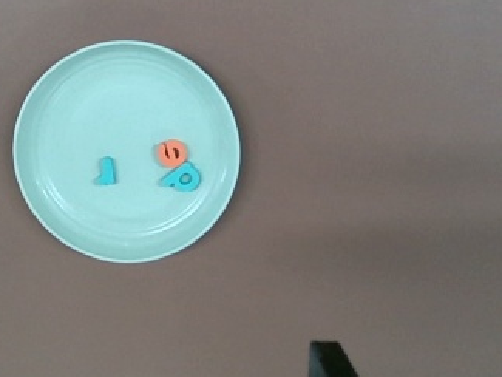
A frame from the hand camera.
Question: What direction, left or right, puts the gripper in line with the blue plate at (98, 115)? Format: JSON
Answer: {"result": "left"}

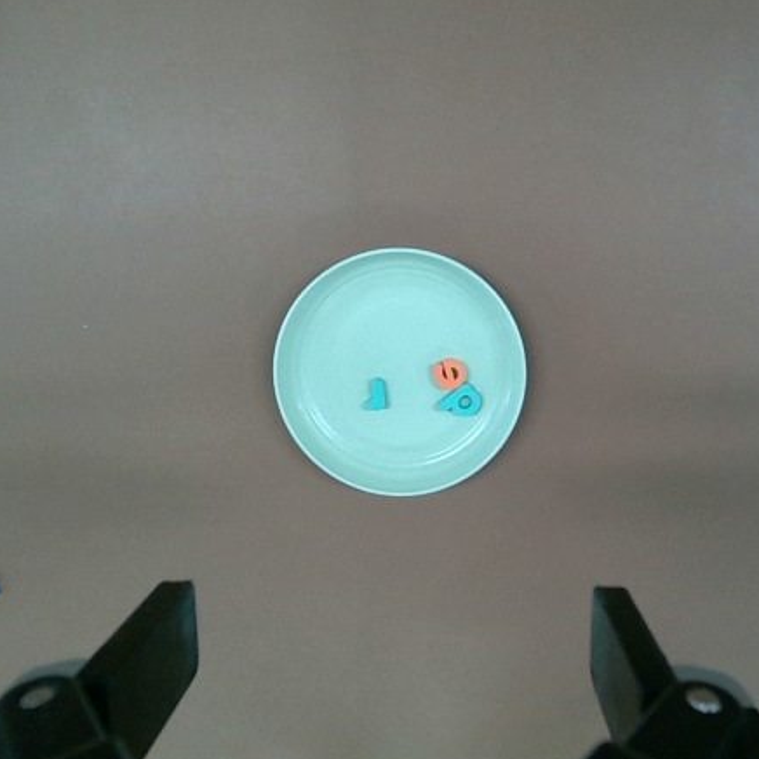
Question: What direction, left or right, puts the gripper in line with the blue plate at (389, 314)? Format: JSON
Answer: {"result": "left"}

